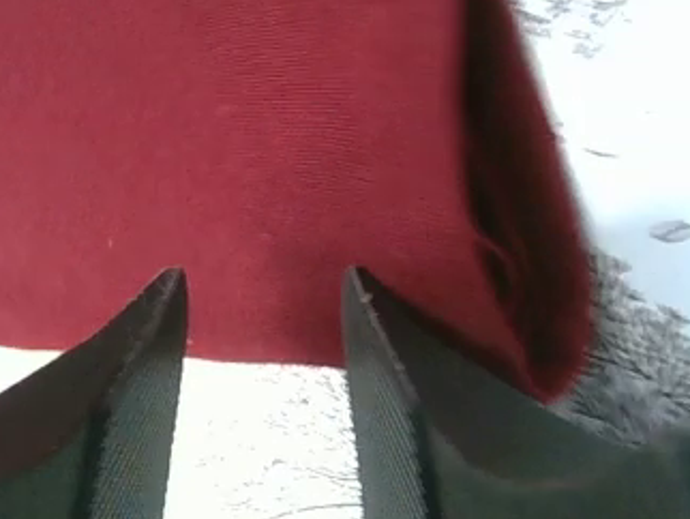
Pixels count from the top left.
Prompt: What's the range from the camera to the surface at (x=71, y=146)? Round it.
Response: about 0.21 metres

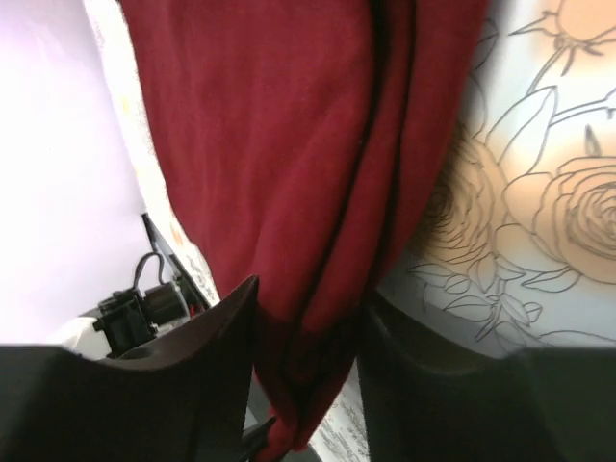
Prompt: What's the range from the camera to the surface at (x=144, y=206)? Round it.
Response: about 0.80 metres

